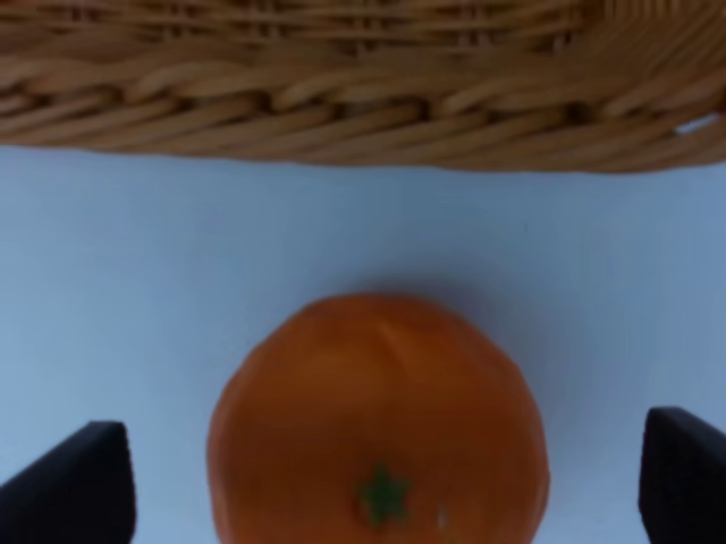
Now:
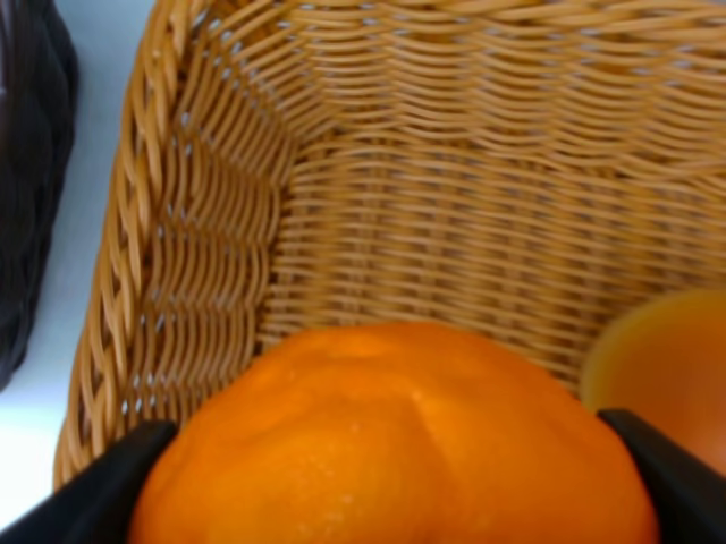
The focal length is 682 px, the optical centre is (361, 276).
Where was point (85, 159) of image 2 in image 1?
out of view
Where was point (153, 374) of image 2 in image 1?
out of view
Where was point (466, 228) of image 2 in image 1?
out of view
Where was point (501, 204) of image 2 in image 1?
out of view
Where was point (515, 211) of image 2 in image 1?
out of view
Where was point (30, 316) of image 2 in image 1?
out of view
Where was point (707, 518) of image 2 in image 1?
on the gripper
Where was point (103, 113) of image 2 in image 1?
out of view
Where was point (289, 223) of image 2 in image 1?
out of view
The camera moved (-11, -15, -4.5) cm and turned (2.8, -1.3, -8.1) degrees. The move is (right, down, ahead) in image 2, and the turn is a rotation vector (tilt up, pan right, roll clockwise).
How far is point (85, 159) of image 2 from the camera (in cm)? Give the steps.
Match in image 1: out of view, so can't triangulate
Estimated depth ~ 24.9 cm
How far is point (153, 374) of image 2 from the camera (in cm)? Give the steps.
Match in image 1: out of view, so can't triangulate
Estimated depth ~ 18.7 cm
